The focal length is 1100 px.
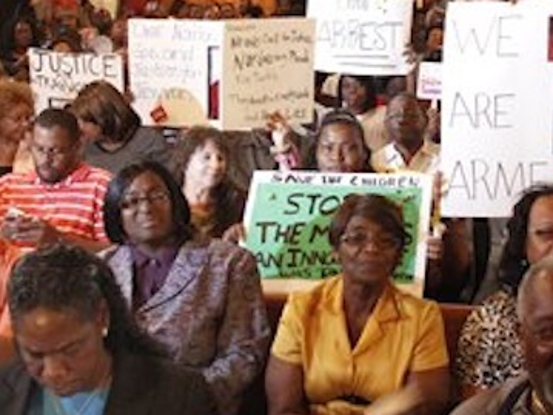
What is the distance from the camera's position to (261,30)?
5.09m

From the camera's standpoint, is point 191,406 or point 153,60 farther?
point 153,60

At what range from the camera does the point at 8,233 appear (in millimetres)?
3732

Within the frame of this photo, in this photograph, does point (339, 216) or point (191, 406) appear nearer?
point (191, 406)

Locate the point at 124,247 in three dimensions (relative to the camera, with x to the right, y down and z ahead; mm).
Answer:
(-462, 120, 3387)

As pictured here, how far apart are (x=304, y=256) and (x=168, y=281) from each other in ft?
2.42

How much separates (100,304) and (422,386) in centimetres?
101

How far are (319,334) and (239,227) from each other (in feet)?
3.19

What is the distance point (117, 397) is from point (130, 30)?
3589mm

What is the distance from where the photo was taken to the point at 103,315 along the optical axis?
2.34 m

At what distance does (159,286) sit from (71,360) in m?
1.02

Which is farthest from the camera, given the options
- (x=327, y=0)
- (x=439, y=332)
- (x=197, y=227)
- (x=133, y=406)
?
(x=327, y=0)

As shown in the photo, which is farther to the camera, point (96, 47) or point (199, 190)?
point (96, 47)

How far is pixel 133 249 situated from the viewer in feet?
11.0

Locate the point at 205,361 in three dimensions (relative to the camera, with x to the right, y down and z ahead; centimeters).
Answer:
(-20, 44, 320)

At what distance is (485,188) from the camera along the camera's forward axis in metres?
3.99

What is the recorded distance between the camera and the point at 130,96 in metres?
5.76

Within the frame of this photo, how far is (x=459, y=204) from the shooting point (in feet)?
13.0

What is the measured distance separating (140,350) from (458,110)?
1967 millimetres

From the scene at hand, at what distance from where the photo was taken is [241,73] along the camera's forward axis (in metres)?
5.08

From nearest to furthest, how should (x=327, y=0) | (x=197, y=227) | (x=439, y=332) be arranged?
(x=439, y=332) → (x=197, y=227) → (x=327, y=0)

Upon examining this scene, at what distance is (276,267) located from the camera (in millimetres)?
3815

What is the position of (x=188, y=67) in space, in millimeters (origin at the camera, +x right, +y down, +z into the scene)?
(-438, -702, 5490)
